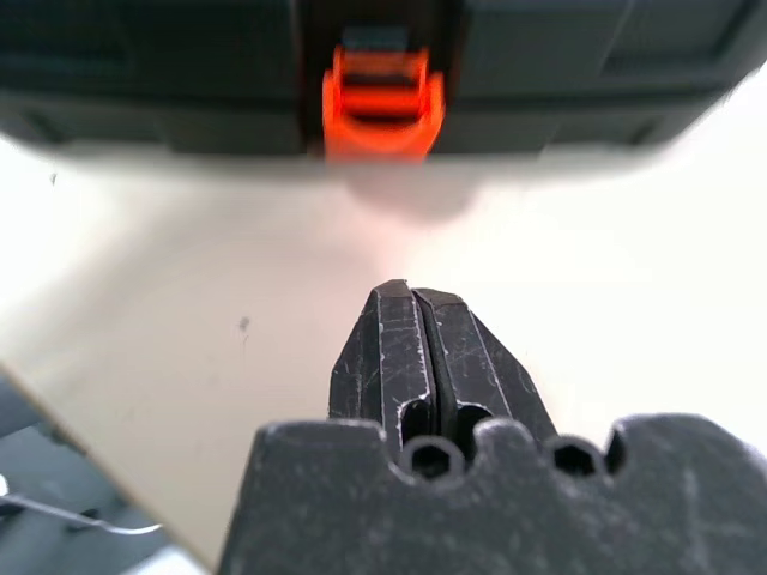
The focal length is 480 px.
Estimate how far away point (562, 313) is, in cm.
13.8
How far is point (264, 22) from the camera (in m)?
0.10
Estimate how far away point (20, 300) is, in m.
0.13
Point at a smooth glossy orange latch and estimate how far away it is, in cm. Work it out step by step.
Pixel: (379, 119)
Edges: (322, 102), (443, 104)
Apparent span = √((443 − 322)² + (104 − 102)²) = 121 px
Physical span ≈ 3.1 cm
Depth = focal length × physical span / apparent span = 480 × 3.1 / 121 = 12.3 cm
